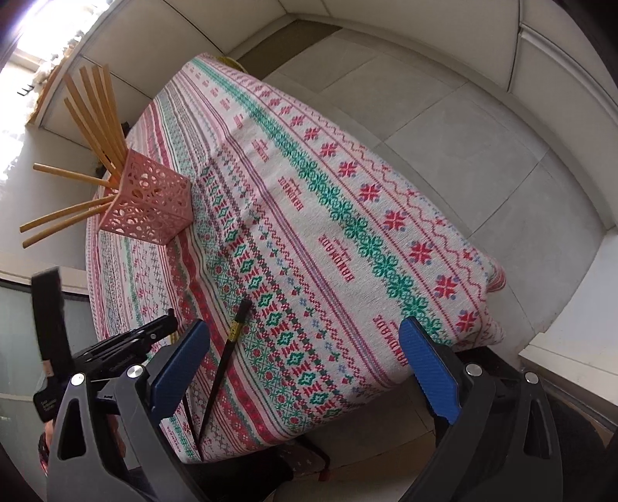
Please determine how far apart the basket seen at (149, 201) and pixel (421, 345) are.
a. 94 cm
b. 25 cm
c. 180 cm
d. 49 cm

b.

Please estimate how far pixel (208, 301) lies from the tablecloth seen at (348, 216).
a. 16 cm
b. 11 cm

a.

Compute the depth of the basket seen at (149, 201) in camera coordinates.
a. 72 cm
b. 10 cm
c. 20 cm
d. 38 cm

c.

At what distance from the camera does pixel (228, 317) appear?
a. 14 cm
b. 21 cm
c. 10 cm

b.

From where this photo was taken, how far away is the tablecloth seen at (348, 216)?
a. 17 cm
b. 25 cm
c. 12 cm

a.

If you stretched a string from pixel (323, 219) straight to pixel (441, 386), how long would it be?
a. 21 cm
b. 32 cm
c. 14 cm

c.

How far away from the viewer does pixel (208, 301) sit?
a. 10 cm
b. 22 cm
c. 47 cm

b.

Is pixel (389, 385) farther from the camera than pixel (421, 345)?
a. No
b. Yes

b.

